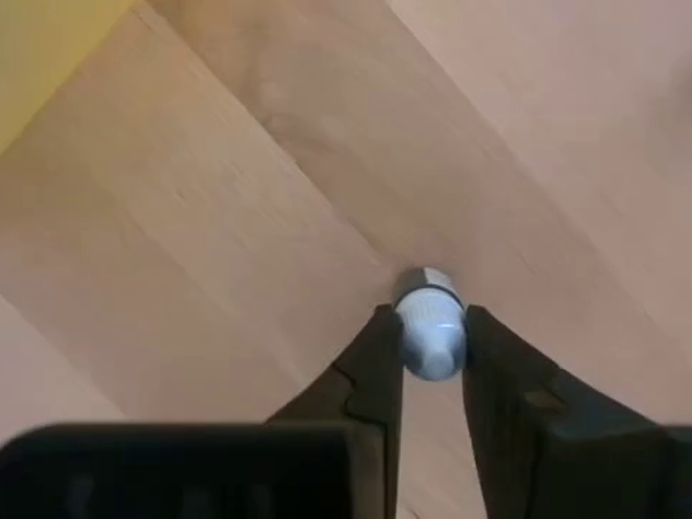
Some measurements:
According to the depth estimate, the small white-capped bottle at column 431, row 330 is 9 cm from the camera.
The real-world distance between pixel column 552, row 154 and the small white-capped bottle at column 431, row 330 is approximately 7 cm.
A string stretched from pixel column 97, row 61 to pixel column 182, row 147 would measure 3 cm.
